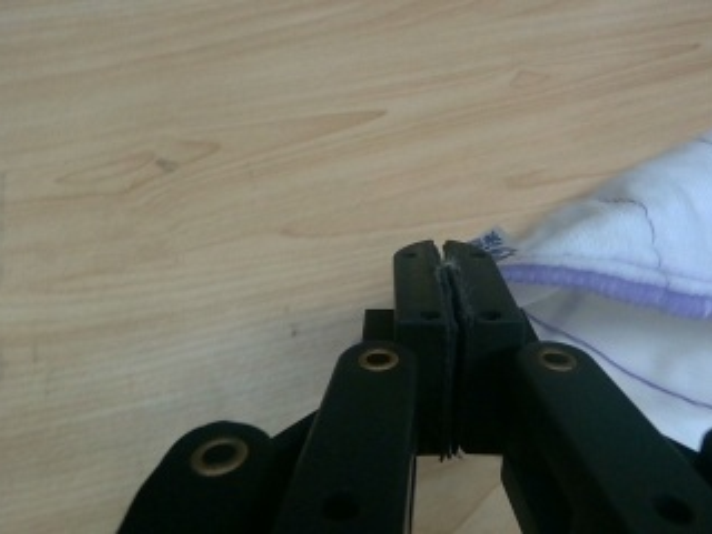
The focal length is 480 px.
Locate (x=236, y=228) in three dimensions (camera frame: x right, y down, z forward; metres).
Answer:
(-0.043, -0.014, 0.182)

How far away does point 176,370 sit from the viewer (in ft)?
0.508

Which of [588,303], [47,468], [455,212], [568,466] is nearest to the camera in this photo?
[568,466]

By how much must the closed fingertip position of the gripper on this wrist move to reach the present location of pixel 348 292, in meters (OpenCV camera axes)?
(-0.021, 0.001, 0.055)

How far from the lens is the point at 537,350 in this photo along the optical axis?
0.240ft

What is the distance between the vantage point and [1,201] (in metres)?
0.190

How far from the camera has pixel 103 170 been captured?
0.647ft

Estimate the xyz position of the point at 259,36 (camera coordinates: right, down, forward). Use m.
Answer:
(-0.047, -0.114, 0.242)

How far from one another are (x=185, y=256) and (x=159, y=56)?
4.57 inches

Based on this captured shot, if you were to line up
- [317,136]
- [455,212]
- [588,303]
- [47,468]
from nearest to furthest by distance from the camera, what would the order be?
[47,468], [588,303], [455,212], [317,136]

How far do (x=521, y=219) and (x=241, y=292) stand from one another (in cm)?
10.7

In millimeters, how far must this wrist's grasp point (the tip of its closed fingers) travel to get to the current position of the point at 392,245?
66

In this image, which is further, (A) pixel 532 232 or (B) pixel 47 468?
(A) pixel 532 232

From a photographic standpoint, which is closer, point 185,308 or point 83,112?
point 185,308

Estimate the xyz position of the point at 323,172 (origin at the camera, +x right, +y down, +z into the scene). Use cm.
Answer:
(-1.3, -3.8, 19.6)

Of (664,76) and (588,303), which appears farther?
(664,76)

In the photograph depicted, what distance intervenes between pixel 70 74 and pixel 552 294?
9.03 inches

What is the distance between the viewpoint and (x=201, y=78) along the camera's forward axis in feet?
0.741

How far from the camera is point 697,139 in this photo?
0.198 metres

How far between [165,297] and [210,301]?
1.5cm

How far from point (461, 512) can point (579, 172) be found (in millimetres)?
140

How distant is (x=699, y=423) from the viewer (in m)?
0.135

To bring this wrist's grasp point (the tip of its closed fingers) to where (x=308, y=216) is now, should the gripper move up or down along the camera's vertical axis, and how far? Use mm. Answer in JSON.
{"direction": "up", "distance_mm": 26}

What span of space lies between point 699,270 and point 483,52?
0.474ft

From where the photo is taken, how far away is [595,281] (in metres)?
0.155

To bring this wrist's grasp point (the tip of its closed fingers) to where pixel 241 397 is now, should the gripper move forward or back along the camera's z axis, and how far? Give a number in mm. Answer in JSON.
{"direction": "forward", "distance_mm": 37}

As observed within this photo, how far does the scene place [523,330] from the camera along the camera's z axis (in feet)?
0.251
